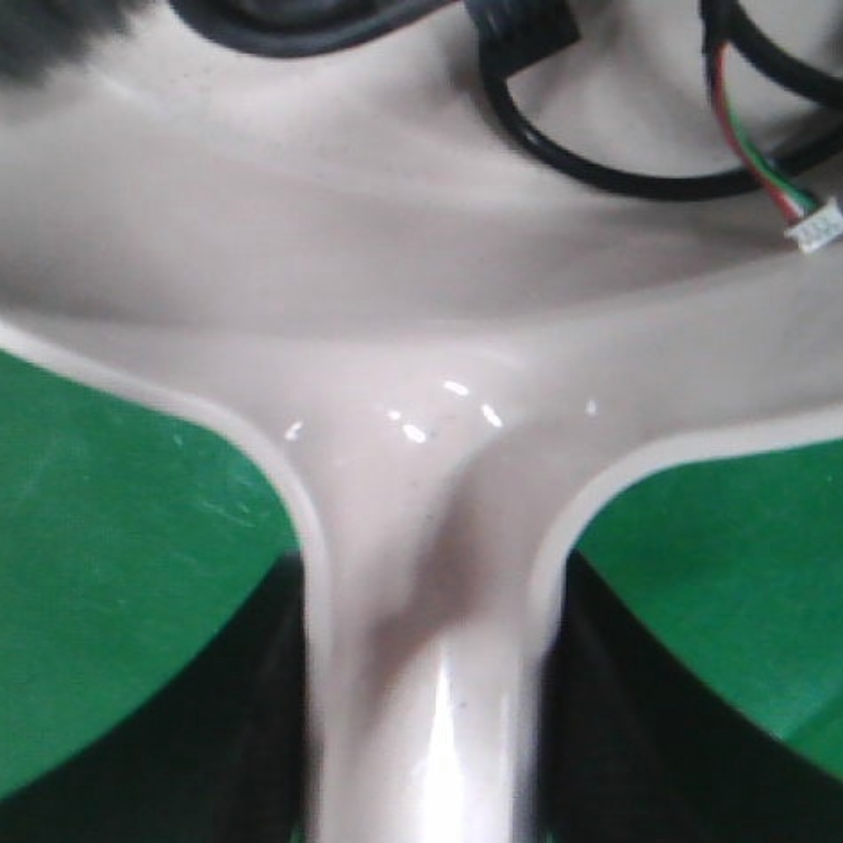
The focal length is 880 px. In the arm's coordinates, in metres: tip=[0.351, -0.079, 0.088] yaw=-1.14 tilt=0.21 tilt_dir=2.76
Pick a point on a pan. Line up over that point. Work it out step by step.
Pan: at (331, 234)
Going straight down, the gripper lands at: (433, 607)
Error right in the image ≈ -0.023 m
Error up in the image ≈ 0.037 m
Image right, in the arm's axes = (cos(yaw), sin(yaw)) = (cos(-1.14), sin(-1.14)) = (0.418, -0.909)
Image up, in the arm's axes = (-sin(yaw), cos(yaw)) = (0.909, 0.418)
Move = error right * image right + error up * image up = -0.023 * (0.418, -0.909) + 0.037 * (0.909, 0.418) = (0.024, 0.036) m
Goal = tip + move = (0.351, -0.079) + (0.024, 0.036) = (0.375, -0.043) m
Length of the move = sqrt(0.024^2 + 0.036^2) = 0.043 m
Already lined up (within 0.02 m)? 0.043 >= 0.02, so no
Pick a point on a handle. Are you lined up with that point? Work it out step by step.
Handle: at (431, 679)
Going straight down, the gripper lands at: (433, 607)
Error right in the image ≈ 0.002 m
Error up in the image ≈ 0.012 m (as if seen from straight overhead; perspective puts the point's pixel below the landing spot)
Image right, in the arm's axes = (cos(yaw), sin(yaw)) = (cos(-1.14), sin(-1.14)) = (0.418, -0.909)
Image up, in the arm's axes = (-sin(yaw), cos(yaw)) = (0.909, 0.418)
Move = error right * image right + error up * image up = 0.002 * (0.418, -0.909) + 0.012 * (0.909, 0.418) = (0.012, 0.003) m
Goal = tip + move = (0.351, -0.079) + (0.012, 0.003) = (0.363, -0.076) m
Length of the move = sqrt(0.012^2 + 0.003^2) = 0.012 m
Lined up (within 0.02 m)? 0.012 < 0.02, so yes
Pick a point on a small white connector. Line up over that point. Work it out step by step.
Small white connector: at (815, 225)
Going straight down, the gripper lands at: (433, 607)
Error right in the image ≈ 0.046 m
Error up in the image ≈ 0.047 m
Image right, in the arm's axes = (cos(yaw), sin(yaw)) = (cos(-1.14), sin(-1.14)) = (0.418, -0.909)
Image up, in the arm's axes = (-sin(yaw), cos(yaw)) = (0.909, 0.418)
Move = error right * image right + error up * image up = 0.046 * (0.418, -0.909) + 0.047 * (0.909, 0.418) = (0.062, -0.022) m
Goal = tip + move = (0.351, -0.079) + (0.062, -0.022) = (0.413, -0.101) m
Length of the move = sqrt(0.062^2 + (-0.022)^2) = 0.066 m
Already lined up (within 0.02 m)? 0.066 >= 0.02, so no
